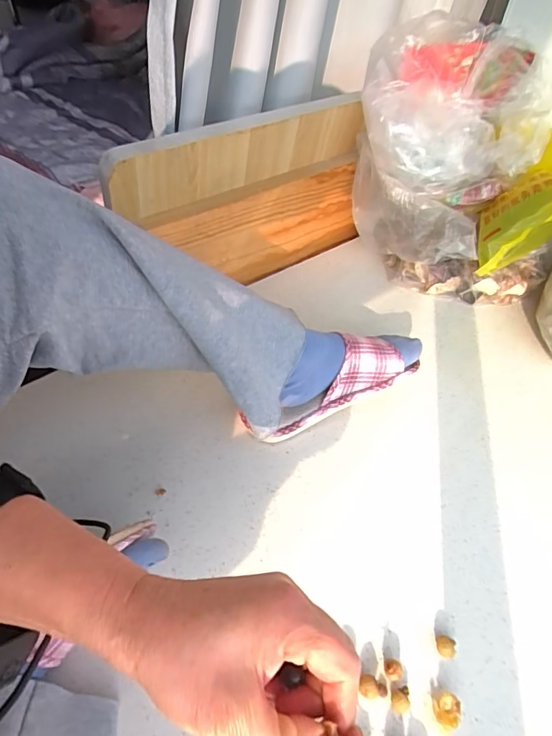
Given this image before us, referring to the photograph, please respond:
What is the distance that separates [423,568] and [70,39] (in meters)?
2.107

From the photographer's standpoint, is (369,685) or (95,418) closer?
(369,685)

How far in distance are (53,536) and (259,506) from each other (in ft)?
1.002

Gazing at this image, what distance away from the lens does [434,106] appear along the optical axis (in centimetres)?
66.1

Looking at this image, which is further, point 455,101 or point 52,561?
point 455,101

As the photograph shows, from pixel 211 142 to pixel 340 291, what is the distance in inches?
12.14

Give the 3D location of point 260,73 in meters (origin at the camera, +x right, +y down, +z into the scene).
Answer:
(-0.022, -0.428, 0.650)

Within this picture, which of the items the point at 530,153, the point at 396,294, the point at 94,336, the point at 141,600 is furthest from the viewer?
the point at 396,294

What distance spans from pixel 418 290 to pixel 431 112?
267 mm

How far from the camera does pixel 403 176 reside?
2.208ft

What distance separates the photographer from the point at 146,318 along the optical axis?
41.3 centimetres

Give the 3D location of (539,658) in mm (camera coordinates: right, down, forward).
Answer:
(256, 282, 451)

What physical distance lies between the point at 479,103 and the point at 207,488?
677mm

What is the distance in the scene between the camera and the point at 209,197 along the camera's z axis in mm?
659

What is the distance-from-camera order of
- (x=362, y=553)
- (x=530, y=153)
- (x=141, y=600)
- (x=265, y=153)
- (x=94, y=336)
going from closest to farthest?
(x=141, y=600), (x=94, y=336), (x=362, y=553), (x=530, y=153), (x=265, y=153)

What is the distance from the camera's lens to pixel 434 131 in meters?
0.639

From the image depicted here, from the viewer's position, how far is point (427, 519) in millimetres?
522

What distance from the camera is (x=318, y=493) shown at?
539 millimetres

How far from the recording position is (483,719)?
0.410 m

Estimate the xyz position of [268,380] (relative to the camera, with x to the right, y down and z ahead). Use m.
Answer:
(-0.009, 0.013, 0.504)

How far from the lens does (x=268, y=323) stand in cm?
51.4

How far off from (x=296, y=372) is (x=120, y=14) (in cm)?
189.3

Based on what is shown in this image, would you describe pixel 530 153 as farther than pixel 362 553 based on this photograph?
Yes
